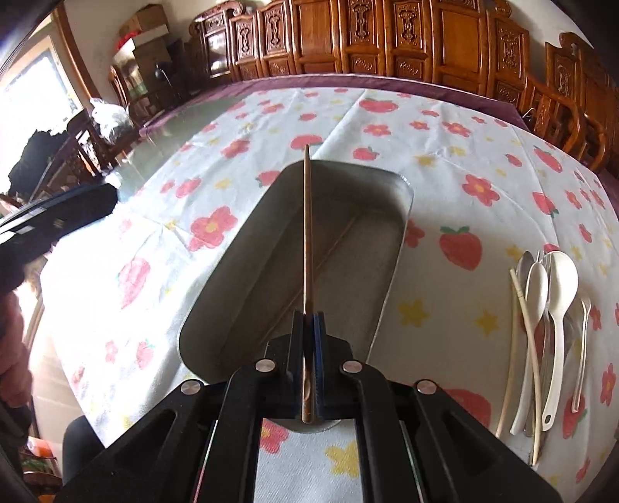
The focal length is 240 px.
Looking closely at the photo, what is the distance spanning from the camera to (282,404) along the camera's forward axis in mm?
67

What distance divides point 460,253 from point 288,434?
0.221 m

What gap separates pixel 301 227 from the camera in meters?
0.244

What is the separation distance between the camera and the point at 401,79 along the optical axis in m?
0.781

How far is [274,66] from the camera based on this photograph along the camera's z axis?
1.012 meters

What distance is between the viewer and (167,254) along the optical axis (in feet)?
0.868

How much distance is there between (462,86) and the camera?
2.234 feet

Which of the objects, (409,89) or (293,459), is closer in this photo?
(293,459)

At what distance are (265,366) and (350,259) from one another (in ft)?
0.498

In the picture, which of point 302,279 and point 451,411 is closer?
point 451,411

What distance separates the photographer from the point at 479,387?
13.3cm

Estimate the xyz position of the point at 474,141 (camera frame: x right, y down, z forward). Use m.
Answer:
(0.283, -0.204, 0.293)

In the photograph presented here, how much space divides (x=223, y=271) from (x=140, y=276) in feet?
0.574

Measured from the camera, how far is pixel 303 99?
1.503ft

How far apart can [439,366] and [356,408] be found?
0.410ft

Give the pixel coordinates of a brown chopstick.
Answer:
(307, 231)

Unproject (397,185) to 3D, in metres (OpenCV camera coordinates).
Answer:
(0.079, -0.067, 0.193)

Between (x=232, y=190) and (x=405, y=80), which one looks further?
(x=405, y=80)

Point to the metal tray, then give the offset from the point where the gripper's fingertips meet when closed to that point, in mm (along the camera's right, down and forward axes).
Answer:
(391, 247), offset (77, -49, 85)
